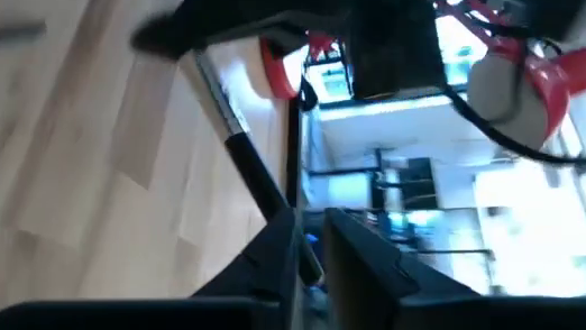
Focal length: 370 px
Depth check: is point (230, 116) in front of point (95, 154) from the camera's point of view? Yep
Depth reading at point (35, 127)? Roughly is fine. 16 cm
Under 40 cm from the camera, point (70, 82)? Yep
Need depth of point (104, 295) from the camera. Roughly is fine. 19 cm
